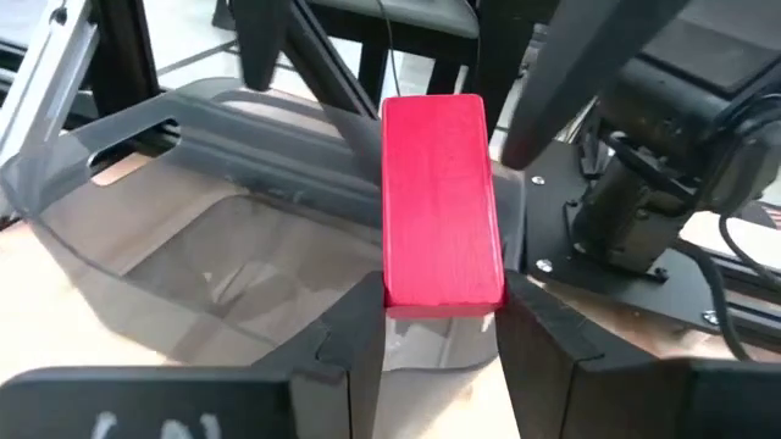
Prompt: With the gripper opened to 50 mm, will the red block fit between the fingers?
Response: Yes.

Prompt: If you stretched a string from the red block @ [442, 204] straight to the grey bin @ [183, 232], how long would it be in millimeters? A rough figure will do.
Response: distance from the red block to the grey bin is roughly 201 mm

Prompt: What's the biggest dimension of the red block in millimeters? A rough figure will do.
Response: The length of the red block is about 60 mm.

Prompt: Of the red block and the grey bin, which has the smaller depth?
Response: Comparing the red block with the grey bin, the nearer to the camera is the red block.

